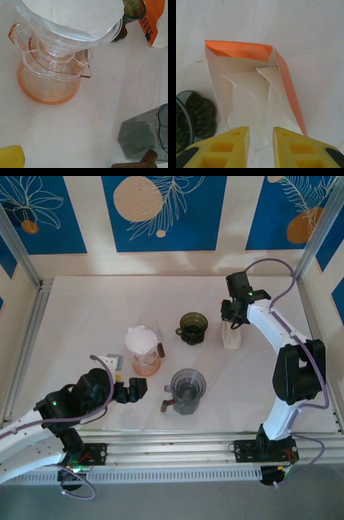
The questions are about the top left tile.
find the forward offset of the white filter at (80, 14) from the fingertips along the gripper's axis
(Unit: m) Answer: 0.070m
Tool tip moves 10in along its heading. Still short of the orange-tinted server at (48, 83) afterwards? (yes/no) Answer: No
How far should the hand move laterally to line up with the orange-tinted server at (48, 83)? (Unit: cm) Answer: Left by 9.3cm
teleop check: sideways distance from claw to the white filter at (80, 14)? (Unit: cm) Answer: Left by 1.8cm
